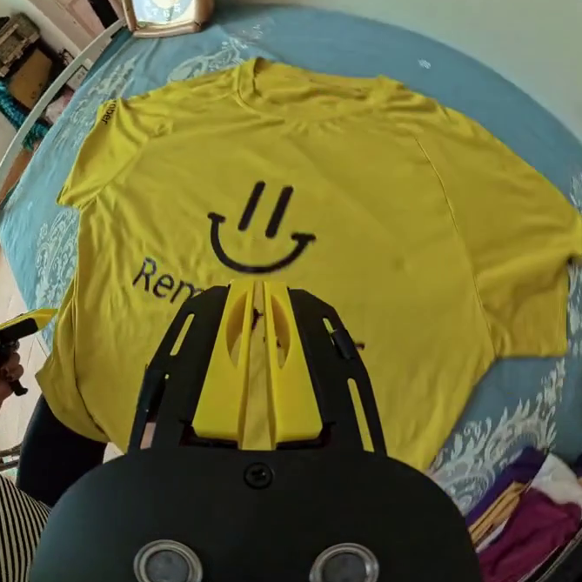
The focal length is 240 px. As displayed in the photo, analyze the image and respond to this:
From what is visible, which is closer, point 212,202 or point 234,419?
point 234,419

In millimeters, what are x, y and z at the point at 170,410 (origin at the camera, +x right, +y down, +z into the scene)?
(-33, 34, 59)

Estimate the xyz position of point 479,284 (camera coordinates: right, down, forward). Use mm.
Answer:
(241, -7, 261)

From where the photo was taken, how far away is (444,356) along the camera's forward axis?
26.1 cm

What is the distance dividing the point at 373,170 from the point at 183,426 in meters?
0.343

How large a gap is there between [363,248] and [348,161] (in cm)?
12.6

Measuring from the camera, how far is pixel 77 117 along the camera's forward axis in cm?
43.7

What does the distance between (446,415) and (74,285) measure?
2.030ft

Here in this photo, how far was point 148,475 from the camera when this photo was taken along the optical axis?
0.039 m

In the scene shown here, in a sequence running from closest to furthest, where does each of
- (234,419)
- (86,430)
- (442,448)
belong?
(234,419) → (442,448) → (86,430)

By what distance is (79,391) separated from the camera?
1.012 feet

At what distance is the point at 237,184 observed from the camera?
12.79 inches

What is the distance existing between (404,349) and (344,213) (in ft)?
0.594

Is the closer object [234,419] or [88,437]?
[234,419]

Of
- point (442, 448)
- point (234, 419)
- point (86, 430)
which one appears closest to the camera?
point (234, 419)

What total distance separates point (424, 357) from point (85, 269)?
0.547 metres

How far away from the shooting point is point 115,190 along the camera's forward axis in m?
0.356

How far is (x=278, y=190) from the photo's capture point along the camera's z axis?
0.315 m

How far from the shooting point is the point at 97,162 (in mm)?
373

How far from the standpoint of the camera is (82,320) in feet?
1.068

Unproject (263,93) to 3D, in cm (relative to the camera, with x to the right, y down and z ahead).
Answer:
(-3.8, -33.8, 33.7)

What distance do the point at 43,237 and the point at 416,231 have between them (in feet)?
2.498

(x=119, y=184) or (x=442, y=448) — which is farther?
(x=119, y=184)
